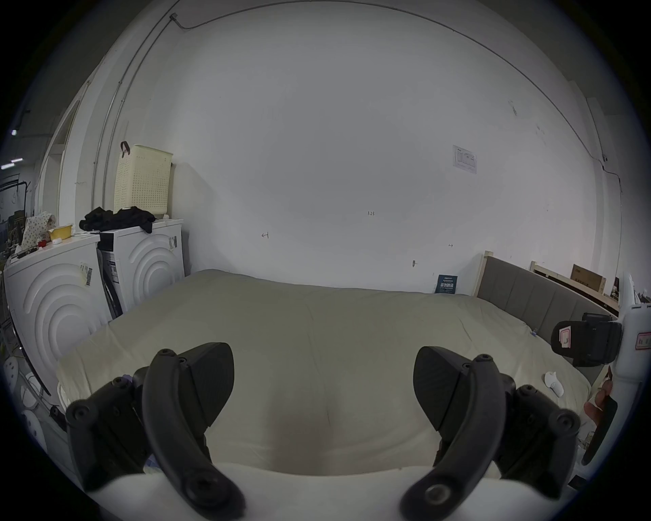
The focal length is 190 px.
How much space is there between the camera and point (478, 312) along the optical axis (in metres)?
0.866

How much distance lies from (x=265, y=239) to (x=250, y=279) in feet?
0.885

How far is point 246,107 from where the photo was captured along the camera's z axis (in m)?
0.967

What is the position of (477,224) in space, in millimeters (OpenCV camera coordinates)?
(1111, -270, 1108)

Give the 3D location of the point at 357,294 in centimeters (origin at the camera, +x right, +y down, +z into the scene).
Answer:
(17.7, 18.7, 107.4)

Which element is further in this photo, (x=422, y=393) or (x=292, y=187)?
(x=292, y=187)

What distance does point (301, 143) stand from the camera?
1.037 m

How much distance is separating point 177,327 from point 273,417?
1.635 feet

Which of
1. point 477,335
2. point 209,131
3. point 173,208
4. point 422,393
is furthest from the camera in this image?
point 173,208

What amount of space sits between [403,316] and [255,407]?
72.9cm

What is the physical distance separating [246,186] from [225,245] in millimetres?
422

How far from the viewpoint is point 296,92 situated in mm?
944

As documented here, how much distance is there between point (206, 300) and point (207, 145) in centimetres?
107.2

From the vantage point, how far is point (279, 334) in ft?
2.085

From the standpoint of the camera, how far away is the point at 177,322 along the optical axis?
0.574 meters

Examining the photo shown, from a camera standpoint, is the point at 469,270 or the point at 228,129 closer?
the point at 228,129

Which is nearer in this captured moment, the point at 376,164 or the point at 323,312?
the point at 323,312

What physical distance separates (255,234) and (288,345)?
80.8cm

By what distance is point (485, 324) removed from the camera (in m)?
0.730

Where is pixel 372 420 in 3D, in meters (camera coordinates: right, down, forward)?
(0.107, 0.368, 0.337)

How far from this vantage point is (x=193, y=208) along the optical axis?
1.144 metres

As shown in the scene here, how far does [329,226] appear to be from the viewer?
3.776ft

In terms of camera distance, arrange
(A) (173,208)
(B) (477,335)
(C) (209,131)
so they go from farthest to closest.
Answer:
(A) (173,208) → (C) (209,131) → (B) (477,335)
